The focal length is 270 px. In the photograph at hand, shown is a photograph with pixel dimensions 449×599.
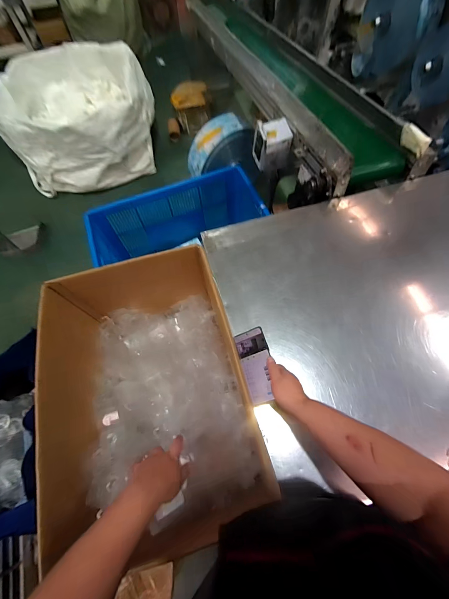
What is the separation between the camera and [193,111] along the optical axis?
6.817ft

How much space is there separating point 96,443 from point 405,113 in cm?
265.8

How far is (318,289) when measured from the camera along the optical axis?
68.0 centimetres

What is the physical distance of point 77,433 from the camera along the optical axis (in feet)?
1.896

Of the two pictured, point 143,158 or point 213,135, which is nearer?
point 213,135

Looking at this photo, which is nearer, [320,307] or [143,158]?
[320,307]

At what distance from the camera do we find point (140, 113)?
1.782 metres

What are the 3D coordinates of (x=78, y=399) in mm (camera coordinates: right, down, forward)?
(-335, 229, 610)

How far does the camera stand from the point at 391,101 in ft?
6.306

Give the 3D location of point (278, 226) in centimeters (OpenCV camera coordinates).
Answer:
(16.2, -21.8, 79.5)

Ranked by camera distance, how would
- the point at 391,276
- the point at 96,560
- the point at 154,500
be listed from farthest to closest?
the point at 391,276 > the point at 154,500 > the point at 96,560

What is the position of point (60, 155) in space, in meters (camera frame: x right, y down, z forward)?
(-1.080, -0.951, 1.756)

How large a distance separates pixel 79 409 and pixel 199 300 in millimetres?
426

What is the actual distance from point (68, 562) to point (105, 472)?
0.256 m

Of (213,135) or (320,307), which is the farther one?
(213,135)

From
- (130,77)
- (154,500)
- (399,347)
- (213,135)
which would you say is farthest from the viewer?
(130,77)

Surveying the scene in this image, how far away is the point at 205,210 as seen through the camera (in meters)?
1.516

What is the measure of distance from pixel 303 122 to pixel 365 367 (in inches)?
32.54

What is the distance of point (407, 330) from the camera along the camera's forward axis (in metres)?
0.635

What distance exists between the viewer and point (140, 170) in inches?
79.50

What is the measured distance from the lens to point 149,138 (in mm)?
1950

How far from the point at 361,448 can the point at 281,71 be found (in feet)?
6.109

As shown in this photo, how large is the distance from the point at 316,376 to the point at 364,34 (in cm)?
253.6
